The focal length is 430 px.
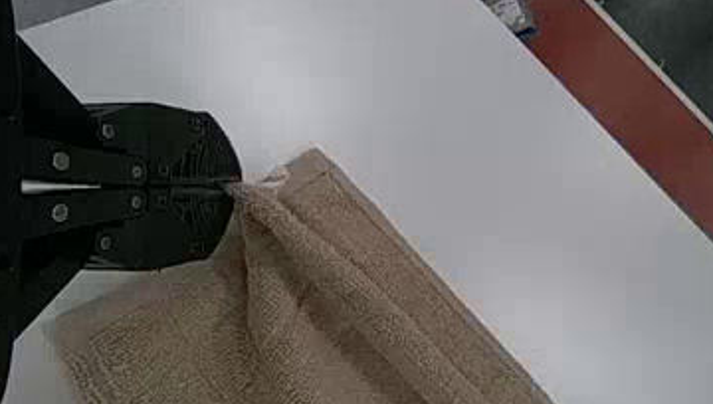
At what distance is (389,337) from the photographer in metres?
0.232

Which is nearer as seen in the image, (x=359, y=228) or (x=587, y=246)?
(x=359, y=228)

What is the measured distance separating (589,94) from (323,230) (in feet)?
7.043

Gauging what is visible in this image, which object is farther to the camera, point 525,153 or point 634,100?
point 634,100

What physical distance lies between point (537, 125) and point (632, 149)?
196.7cm

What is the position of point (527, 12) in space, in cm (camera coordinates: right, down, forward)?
(74.6, -82.4, 179.1)

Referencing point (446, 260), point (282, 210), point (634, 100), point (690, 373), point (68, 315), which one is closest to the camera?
point (68, 315)

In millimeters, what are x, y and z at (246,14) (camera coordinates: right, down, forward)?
(-73, -125, 286)

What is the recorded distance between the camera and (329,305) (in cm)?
23.1

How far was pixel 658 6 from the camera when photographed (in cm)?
283.7

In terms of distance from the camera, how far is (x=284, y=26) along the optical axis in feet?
0.969

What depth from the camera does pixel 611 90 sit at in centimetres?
209.1

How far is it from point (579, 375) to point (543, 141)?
185mm

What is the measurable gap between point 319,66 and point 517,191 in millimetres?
173

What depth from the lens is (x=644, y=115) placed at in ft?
6.991

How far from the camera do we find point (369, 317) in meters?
0.233

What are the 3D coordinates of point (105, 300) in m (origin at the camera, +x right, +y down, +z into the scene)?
(-0.111, 0.043, 0.197)

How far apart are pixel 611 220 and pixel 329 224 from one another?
0.254 m

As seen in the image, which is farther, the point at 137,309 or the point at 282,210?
the point at 282,210

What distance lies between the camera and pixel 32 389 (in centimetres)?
17.5

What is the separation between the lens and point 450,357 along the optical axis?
0.802 ft

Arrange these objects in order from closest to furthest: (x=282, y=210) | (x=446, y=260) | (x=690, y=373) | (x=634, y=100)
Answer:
1. (x=282, y=210)
2. (x=446, y=260)
3. (x=690, y=373)
4. (x=634, y=100)

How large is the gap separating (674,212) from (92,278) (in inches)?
18.48
